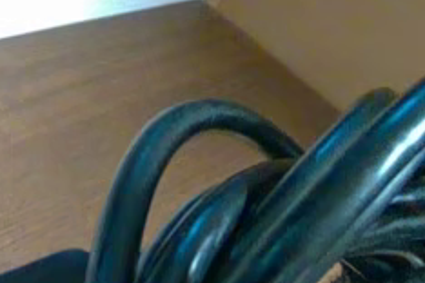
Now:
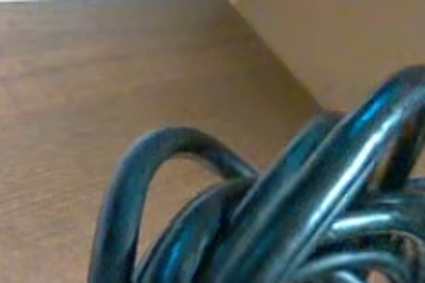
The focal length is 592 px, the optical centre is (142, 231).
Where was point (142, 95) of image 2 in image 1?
[128, 111]
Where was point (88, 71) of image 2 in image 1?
[69, 97]
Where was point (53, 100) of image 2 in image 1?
[37, 131]
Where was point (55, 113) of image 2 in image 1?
[40, 143]
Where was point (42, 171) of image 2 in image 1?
[32, 202]
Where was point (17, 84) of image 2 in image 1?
out of view
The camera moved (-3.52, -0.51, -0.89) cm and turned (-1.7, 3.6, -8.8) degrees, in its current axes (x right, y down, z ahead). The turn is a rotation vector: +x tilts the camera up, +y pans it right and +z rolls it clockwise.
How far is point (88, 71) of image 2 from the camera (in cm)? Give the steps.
In image 1: (69, 97)
Lens distortion: small
With the camera's turn undone = (69, 97) rotated by (1.7, -3.6, 8.8) degrees = (54, 65)
Parallax in x = 54 - 88 = -34 px
Pixels from centre = 54 - 142 = -88 px
Depth = (focal length * move right - pixels from centre * move ahead) / parallax = (592 * (-3.52) - (-88) * (-0.89)) / (-34) = (-2083.84 - 78.32) / (-34) = -2162.16 / (-34) = 63.6 cm
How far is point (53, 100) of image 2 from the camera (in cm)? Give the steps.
In image 1: (37, 131)
Lens distortion: small
With the camera's turn undone = (37, 131) rotated by (1.7, -3.6, 8.8) degrees = (16, 93)
Parallax in x = 16 - 53 = -37 px
Pixels from centre = 16 - 142 = -126 px
Depth = (focal length * move right - pixels from centre * move ahead) / parallax = (592 * (-3.52) - (-126) * (-0.89)) / (-37) = (-2083.84 - 112.14) / (-37) = -2195.98 / (-37) = 59.4 cm
